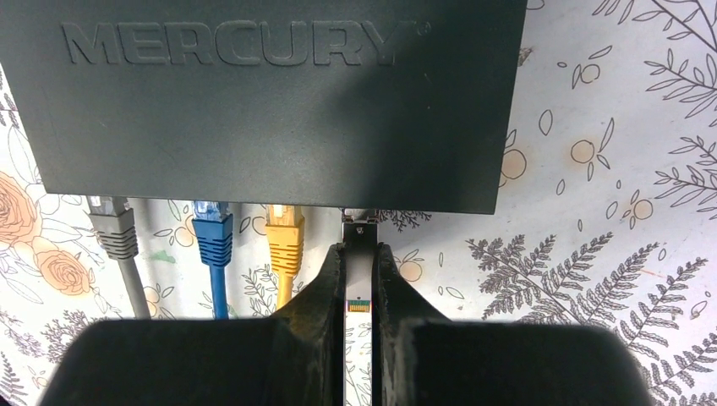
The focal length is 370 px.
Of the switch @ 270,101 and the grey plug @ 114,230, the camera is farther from the grey plug.
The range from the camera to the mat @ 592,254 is 14 cm.
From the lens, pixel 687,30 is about 11 cm away.
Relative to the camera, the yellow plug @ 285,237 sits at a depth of 14 cm.
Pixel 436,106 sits 11 cm from the camera.
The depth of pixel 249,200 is 12 cm.
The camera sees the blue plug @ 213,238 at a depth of 14 cm.
